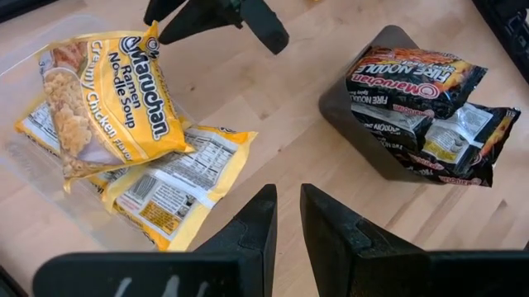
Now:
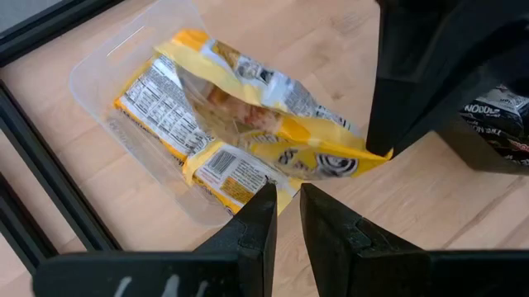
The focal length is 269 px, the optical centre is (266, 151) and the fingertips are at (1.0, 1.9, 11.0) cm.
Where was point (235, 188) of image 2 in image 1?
[154, 212]
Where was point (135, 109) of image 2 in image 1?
[43, 133]
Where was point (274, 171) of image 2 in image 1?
[194, 189]
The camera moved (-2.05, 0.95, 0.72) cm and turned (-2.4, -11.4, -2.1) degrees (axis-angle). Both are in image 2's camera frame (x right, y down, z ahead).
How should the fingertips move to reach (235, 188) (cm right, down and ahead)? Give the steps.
Same point in image 1: (154, 212)
Lens distortion: small
Corrected for the turn = (154, 212) rotated by (2.4, 11.4, 2.1) degrees = (212, 194)
Shift in x = 212 - 235 = -23 px
Pixels from centre = 212 - 266 = -54 px
Depth = (focal length · move right - pixels from centre · move ahead) / shift = (269 · (-2.05) - (-54) · 0.72) / (-23) = (-551.45 - (-38.88)) / (-23) = -512.57 / (-23) = 22.3 cm
Right of the camera = (x - centre x) · depth / focal length = (235 - 266) · 22.3 / 269 = -2.6 cm
Down from the camera = (y - centre y) · depth / focal length = (188 - 151) · 22.3 / 269 = 3.1 cm
Offset = (right, down, depth) - fingertips = (-2.6, 3.1, 22.3) - (1.0, 1.9, 11.0) = (-3.6, 1.2, 11.3) cm
Would the fingertips close on that exact spot? no
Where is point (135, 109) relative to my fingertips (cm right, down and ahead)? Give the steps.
Same point in image 1: (43, 133)
Lens distortion: small, but the shift is too small to rely on once the turn is undone
Depth ≈ 29.0 cm
Right of the camera = (x - centre x) · depth / focal length = (135 - 266) · 29.0 / 269 = -14.1 cm
Down from the camera = (y - centre y) · depth / focal length = (109 - 151) · 29.0 / 269 = -4.5 cm
Offset = (right, down, depth) - fingertips = (-14.1, -4.5, 29.0) - (1.0, 1.9, 11.0) = (-15.1, -6.4, 18.0) cm
Would the fingertips close on that exact spot? no
